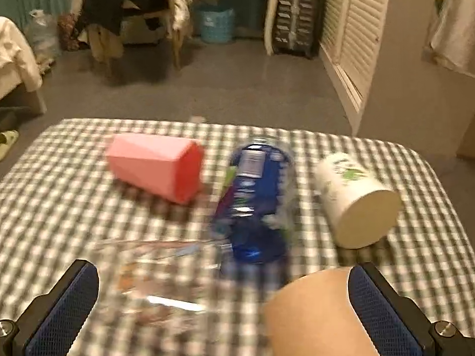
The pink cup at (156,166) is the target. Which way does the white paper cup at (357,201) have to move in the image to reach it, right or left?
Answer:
left
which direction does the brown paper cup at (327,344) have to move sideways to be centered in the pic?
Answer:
left
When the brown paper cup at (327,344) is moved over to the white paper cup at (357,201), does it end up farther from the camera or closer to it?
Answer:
farther
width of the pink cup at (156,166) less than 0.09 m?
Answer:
Yep.
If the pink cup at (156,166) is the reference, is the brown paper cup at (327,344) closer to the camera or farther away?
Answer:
closer
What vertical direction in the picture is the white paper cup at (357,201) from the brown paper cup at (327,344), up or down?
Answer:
up
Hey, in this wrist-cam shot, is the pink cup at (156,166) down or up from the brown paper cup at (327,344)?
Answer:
up
